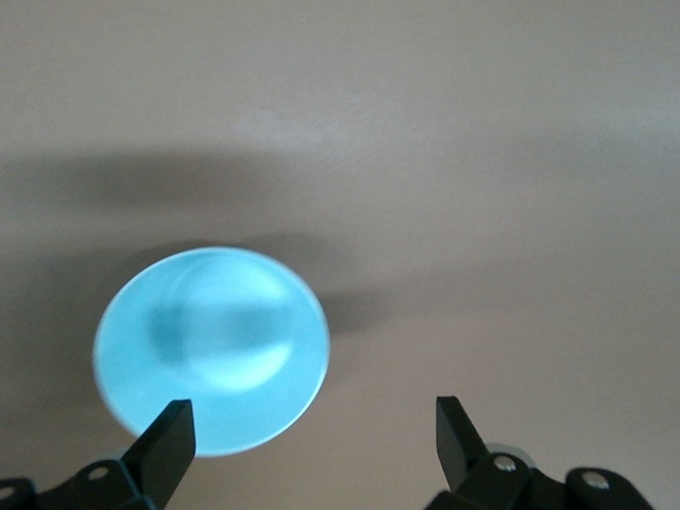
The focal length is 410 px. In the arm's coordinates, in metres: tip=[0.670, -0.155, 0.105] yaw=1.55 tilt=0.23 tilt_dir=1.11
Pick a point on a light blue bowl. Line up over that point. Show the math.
Light blue bowl: at (220, 328)
Where the gripper would land: (291, 319)
Offset right in the image ~ -0.045 m
Offset up in the image ~ -0.006 m
Image right, in the arm's axes = (cos(yaw), sin(yaw)) = (cos(1.55), sin(1.55)) = (0.021, 1.000)
Image up, in the arm's axes = (-sin(yaw), cos(yaw)) = (-1.000, 0.021)
Move = offset right * image right + offset up * image up = -0.045 * (0.021, 1.000) + (-0.006) * (-1.000, 0.021) = (0.005, -0.045) m
Target = tip + move = (0.670, -0.155) + (0.005, -0.045) = (0.675, -0.200) m
Distance to move = sqrt(0.005**2 + (-0.045)**2) = 0.045 m
Lined up already (within 0.02 m)? 0.045 >= 0.02, so no
